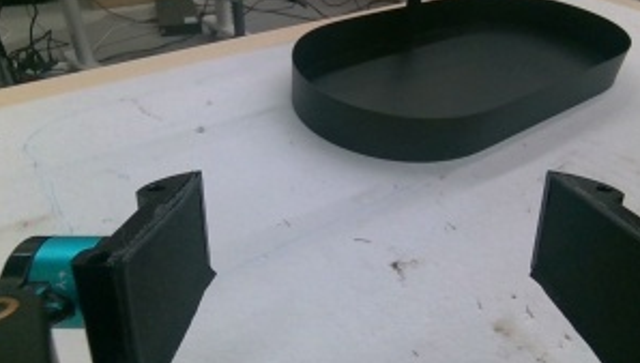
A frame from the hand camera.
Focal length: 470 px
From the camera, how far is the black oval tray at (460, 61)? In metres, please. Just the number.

0.39

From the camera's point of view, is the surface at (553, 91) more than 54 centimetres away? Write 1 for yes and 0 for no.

0

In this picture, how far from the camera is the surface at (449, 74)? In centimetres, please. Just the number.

37

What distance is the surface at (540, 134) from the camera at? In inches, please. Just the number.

12

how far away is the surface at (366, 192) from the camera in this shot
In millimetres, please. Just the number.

253

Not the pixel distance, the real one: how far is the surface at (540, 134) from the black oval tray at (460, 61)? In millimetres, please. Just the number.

116

